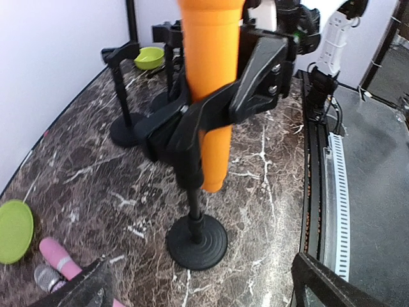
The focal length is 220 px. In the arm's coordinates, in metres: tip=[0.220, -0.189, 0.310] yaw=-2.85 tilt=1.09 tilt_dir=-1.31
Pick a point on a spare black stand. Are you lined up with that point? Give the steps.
Spare black stand: pixel (125, 96)
Spot straight below the gripper: (195, 293)
Gap right in the picture ~ -0.158 m
Gap up in the picture ~ 0.366 m
Picture right, in the arm's axes = (cos(yaw), sin(yaw)) = (cos(-2.85), sin(-2.85)) = (-0.958, -0.287)
Picture up, in the arm's axes = (-sin(yaw), cos(yaw)) = (0.287, -0.958)
Move = gap right * picture right + gap up * picture up = -0.158 * (-0.958, -0.287) + 0.366 * (0.287, -0.958) = (0.256, -0.305) m
Goal = tip + move = (0.220, -0.189) + (0.256, -0.305) = (0.476, -0.494) m
Length of the move = sqrt(0.256**2 + (-0.305)**2) = 0.398 m
Lined up (within 0.02 m)? 0.398 >= 0.02, so no
